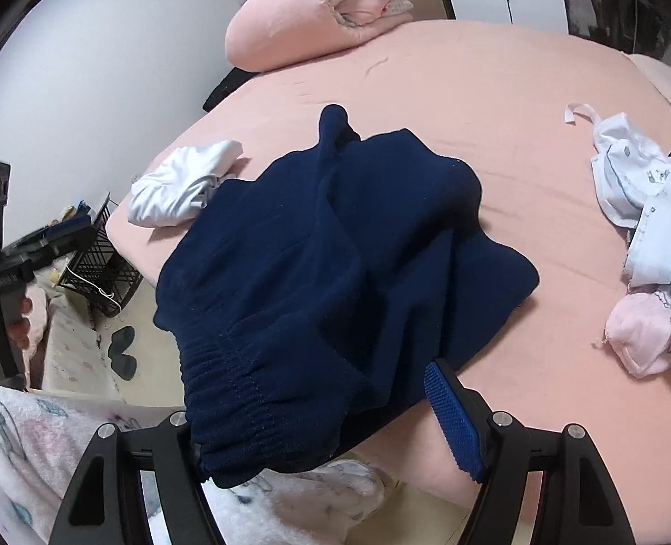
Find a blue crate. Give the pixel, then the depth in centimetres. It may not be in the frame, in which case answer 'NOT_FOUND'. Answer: NOT_FOUND
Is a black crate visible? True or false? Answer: true
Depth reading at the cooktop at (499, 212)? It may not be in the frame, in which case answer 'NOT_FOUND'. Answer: NOT_FOUND
